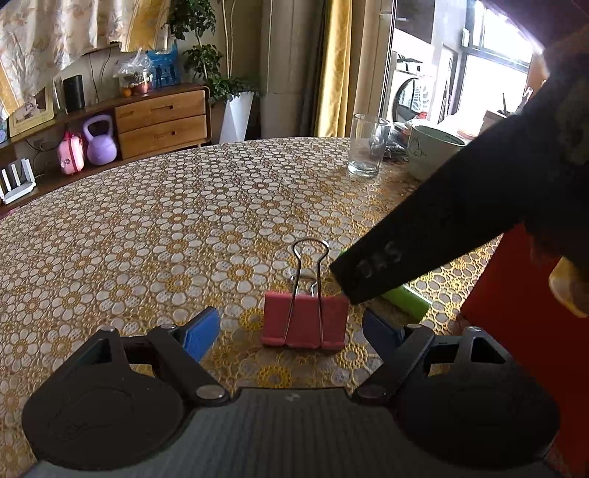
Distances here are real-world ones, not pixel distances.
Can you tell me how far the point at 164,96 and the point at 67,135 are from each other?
563 mm

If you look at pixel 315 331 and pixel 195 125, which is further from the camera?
pixel 195 125

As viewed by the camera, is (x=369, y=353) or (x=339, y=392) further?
(x=369, y=353)

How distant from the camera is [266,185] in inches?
12.57

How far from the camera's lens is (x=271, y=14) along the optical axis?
115.5 centimetres

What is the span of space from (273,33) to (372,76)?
632 millimetres

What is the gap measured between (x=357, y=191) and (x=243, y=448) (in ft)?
1.025

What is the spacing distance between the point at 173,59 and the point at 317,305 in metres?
1.718

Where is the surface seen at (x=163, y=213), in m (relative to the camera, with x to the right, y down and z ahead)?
(-0.132, -0.032, 0.262)

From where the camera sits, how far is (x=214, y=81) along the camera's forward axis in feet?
4.125

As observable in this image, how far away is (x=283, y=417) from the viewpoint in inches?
2.07

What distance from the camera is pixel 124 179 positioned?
1.062 feet

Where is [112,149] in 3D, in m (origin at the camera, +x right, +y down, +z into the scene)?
(-0.909, -0.483, 1.114)

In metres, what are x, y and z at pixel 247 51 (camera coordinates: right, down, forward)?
(-0.271, -1.163, 1.345)

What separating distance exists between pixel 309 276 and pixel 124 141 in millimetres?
1372

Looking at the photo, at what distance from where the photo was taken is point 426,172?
348 millimetres

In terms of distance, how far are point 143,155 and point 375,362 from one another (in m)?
1.460

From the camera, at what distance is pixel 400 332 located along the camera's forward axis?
0.333 feet

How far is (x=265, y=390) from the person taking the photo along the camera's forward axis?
62 mm

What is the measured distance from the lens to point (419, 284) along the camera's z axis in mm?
207

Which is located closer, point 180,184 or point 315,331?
point 315,331

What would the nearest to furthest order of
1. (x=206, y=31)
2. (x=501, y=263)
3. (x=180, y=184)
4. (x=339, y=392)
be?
1. (x=339, y=392)
2. (x=501, y=263)
3. (x=180, y=184)
4. (x=206, y=31)

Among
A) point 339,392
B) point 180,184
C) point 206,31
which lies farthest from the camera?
point 206,31
